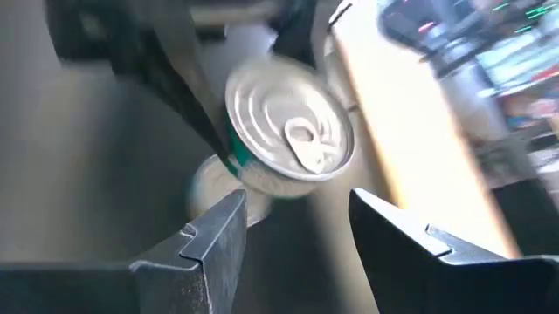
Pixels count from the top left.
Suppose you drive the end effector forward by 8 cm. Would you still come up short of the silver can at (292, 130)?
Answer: No.
